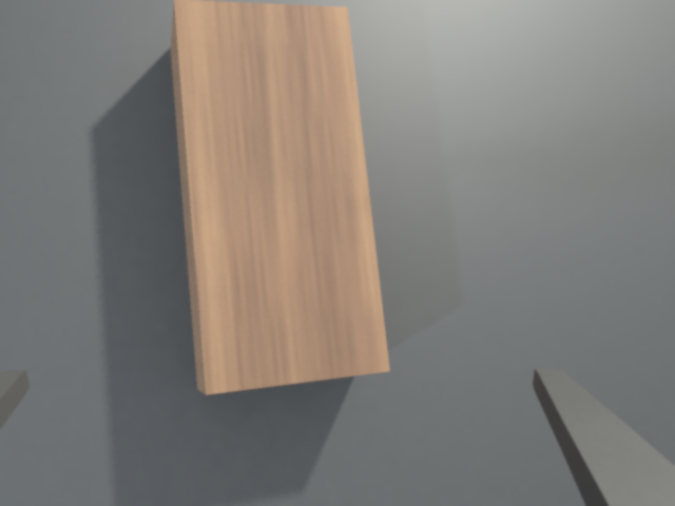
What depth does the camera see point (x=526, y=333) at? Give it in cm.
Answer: 24.9cm
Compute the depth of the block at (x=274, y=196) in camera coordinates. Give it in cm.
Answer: 19.7cm
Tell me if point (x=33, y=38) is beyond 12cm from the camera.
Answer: Yes
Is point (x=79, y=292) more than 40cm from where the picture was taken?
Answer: No
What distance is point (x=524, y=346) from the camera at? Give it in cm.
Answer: 24.8cm
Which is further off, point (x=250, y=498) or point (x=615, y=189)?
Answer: Point (x=615, y=189)
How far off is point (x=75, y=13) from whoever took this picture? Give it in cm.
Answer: 22.0cm
